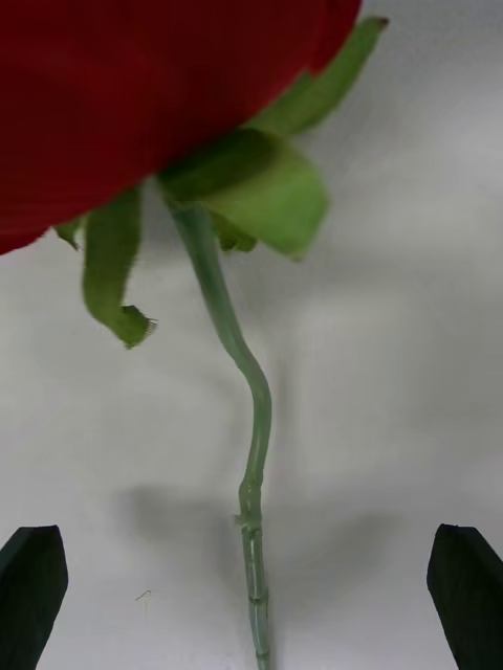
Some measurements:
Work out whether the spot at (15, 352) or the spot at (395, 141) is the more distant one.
spot at (15, 352)
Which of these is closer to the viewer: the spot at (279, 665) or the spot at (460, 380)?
spot at (460, 380)
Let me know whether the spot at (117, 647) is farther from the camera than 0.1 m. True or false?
True
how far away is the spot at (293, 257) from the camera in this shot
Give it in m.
0.099
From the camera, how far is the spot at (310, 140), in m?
0.094
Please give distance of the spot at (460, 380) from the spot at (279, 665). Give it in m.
0.126
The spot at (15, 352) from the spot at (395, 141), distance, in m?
0.114
